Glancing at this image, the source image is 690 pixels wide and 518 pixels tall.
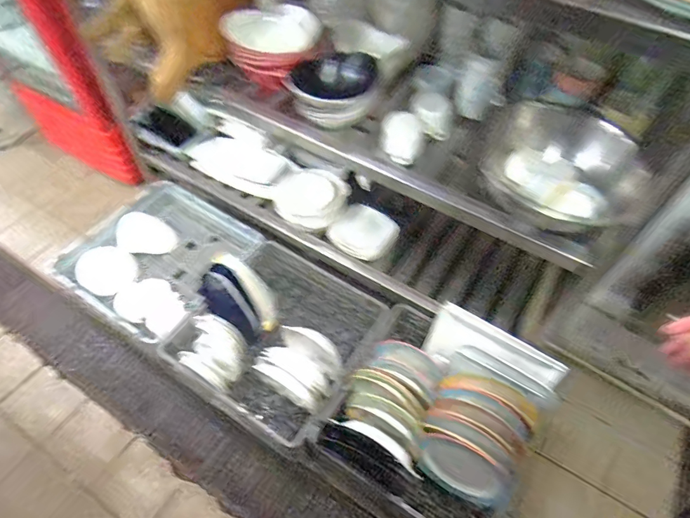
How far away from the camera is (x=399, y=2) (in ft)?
3.686

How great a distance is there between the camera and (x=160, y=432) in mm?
1239

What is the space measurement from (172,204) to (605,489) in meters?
1.645

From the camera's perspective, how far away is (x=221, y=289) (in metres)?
1.154

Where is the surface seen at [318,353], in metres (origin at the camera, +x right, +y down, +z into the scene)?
(-0.071, 0.267, 1.206)

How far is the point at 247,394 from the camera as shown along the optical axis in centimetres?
118.1

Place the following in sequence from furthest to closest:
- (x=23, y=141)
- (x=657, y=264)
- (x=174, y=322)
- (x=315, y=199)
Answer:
1. (x=23, y=141)
2. (x=315, y=199)
3. (x=174, y=322)
4. (x=657, y=264)

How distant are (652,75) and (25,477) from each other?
71.54 inches

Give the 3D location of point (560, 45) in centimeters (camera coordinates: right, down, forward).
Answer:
(50.8, -50.2, 99.3)

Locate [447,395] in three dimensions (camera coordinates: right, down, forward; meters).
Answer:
(0.252, 0.335, 1.032)

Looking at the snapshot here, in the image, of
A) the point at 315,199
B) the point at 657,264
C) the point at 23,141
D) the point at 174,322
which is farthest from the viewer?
the point at 23,141

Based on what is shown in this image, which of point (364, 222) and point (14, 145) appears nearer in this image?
point (364, 222)

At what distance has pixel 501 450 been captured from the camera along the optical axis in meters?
0.952

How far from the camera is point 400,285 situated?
1320mm

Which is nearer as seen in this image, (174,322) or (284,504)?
(284,504)

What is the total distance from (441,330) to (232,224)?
0.784m

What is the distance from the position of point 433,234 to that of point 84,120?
1281 millimetres

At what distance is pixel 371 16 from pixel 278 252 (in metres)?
0.745

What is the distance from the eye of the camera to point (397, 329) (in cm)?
130.0

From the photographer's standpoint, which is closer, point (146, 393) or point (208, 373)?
point (208, 373)

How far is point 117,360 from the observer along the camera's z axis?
134.8cm

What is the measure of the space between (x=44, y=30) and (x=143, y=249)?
0.688 meters

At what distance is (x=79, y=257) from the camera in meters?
1.381
